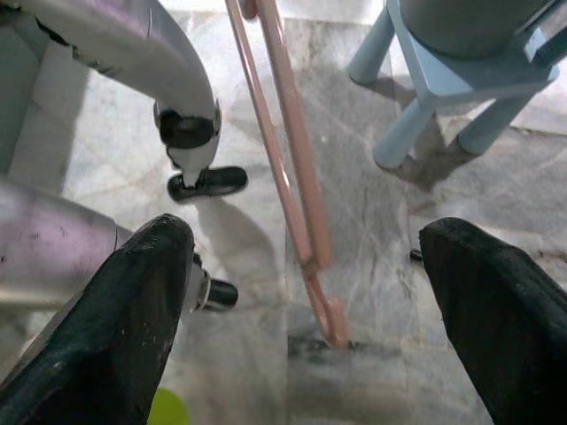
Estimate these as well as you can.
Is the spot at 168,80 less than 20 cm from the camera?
No
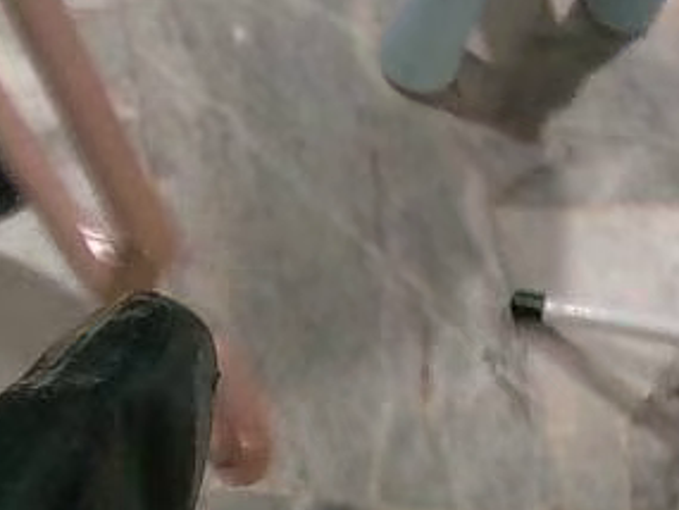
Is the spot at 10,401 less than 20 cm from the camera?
Yes
